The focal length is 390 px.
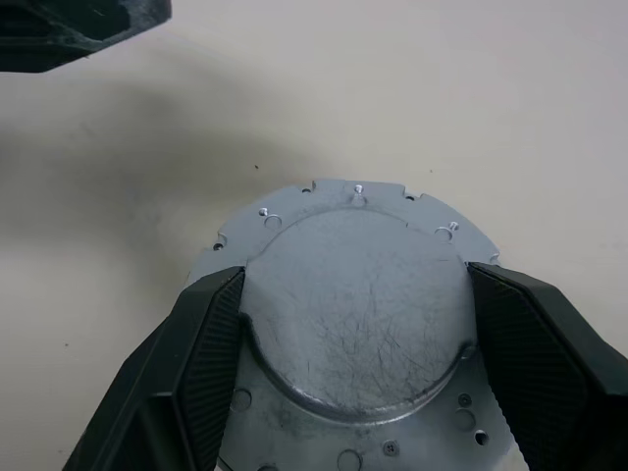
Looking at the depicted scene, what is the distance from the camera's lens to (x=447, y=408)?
8.3cm

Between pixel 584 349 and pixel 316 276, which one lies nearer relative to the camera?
pixel 584 349

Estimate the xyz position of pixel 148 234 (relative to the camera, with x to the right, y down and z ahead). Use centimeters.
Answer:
(-6.5, -0.1, 15.6)

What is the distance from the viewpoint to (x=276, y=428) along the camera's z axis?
0.080m

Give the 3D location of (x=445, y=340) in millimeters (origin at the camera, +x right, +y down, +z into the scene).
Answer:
(31, 24, 87)

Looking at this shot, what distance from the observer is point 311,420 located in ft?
0.266

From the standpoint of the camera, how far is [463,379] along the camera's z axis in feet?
0.281

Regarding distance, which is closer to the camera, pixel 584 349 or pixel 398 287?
pixel 584 349

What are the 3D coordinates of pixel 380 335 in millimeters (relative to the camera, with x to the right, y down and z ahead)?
(16, 23, 88)

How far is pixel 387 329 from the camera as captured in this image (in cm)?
8.8

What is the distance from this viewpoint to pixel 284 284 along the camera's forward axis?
0.095 metres

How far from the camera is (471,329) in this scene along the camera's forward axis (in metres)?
0.089

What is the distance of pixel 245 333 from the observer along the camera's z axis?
0.091m

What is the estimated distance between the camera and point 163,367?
2.36 inches

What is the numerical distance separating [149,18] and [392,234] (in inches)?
3.03

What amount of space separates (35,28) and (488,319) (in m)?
0.112

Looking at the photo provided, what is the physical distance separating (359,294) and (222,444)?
0.044 m

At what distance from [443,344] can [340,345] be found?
0.075 ft

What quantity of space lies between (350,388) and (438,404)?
0.020 metres

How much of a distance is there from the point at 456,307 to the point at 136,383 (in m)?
0.070

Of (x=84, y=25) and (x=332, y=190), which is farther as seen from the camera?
(x=332, y=190)
